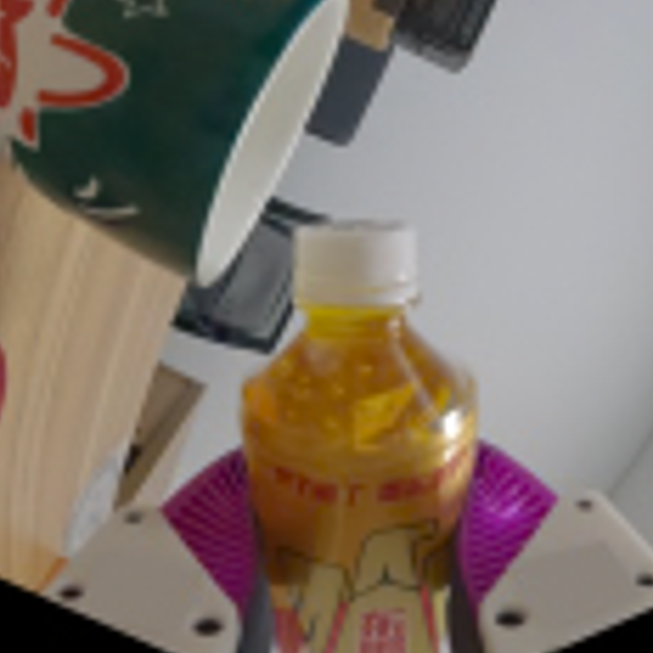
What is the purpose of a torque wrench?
A torque wrench is used to tighten a fastener to a specified torque.

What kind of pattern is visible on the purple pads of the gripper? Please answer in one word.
Ridges

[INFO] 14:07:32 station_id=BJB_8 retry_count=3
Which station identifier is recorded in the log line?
The recorded station identifier is BJB_8.

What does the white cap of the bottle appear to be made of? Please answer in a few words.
White plastic

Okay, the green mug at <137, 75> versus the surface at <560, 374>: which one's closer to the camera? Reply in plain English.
Of the green mug at <137, 75> and the surface at <560, 374>, the one in front from the camera's view is the green mug at <137, 75>.

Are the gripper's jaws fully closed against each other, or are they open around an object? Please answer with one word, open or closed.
Open

